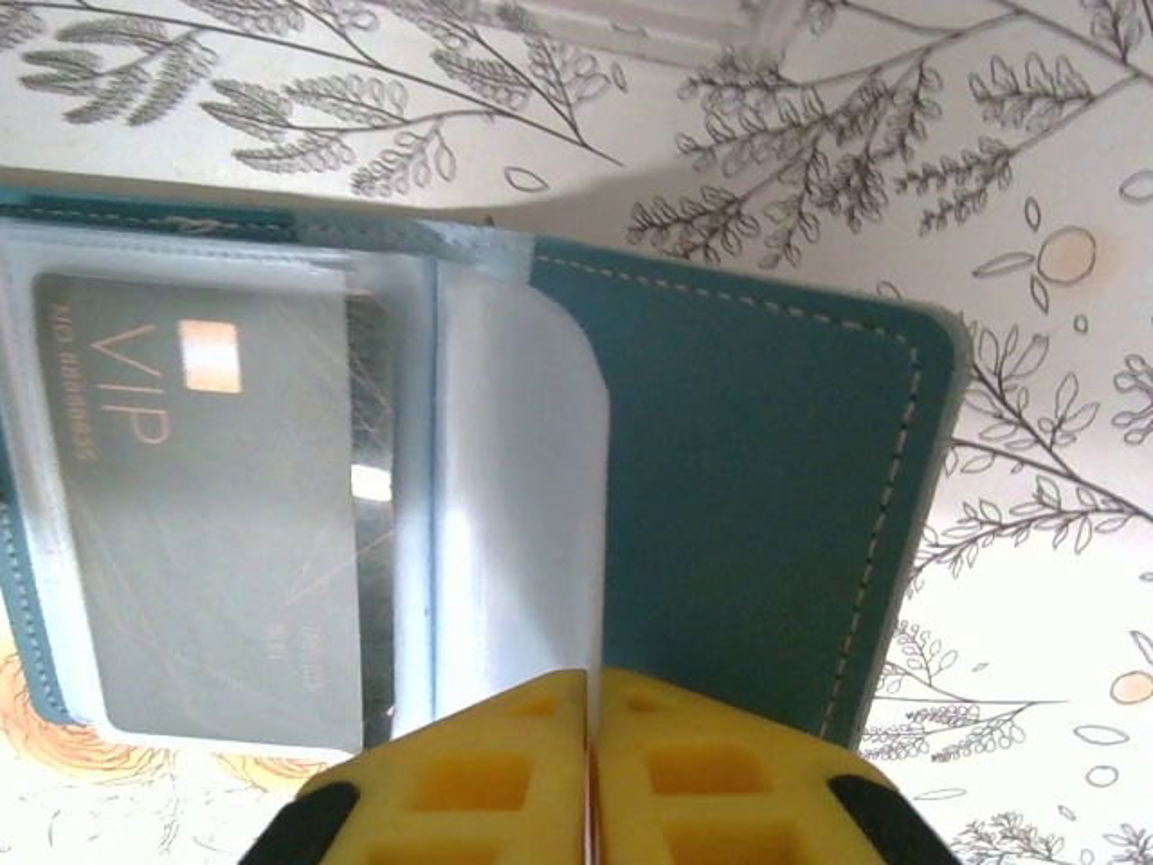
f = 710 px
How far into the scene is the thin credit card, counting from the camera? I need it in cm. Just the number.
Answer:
10.2
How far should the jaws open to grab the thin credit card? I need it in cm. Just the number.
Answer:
4.8
